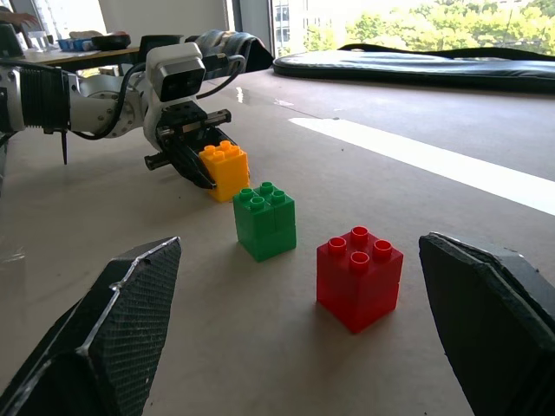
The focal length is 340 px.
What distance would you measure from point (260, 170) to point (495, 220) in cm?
20.4

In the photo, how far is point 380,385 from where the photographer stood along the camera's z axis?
0.143 metres

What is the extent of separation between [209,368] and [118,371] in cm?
10.2

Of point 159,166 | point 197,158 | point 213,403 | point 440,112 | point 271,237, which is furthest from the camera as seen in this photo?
point 440,112

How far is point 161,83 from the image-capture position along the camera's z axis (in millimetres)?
297

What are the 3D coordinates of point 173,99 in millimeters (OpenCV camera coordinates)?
(-93, -103, 325)

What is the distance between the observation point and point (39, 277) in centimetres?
22.7

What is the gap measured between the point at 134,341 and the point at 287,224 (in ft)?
0.521

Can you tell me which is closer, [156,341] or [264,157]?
[156,341]

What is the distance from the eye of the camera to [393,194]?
0.937ft

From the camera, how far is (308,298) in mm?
193

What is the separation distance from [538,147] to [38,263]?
0.457 m

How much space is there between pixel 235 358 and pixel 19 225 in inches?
9.36

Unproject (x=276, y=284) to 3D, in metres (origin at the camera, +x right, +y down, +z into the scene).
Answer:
(0.003, 0.045, 0.204)

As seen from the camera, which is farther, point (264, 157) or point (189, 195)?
point (264, 157)

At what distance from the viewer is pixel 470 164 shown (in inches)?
12.75

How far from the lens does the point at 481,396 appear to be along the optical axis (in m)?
0.071

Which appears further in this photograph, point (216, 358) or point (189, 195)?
point (189, 195)

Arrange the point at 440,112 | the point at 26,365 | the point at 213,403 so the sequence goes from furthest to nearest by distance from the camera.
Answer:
the point at 440,112
the point at 213,403
the point at 26,365

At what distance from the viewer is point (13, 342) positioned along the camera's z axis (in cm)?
18.1

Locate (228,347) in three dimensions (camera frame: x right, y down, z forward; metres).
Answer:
(-0.021, 0.067, 0.167)

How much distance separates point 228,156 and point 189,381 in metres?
0.176

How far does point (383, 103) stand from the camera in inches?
20.87
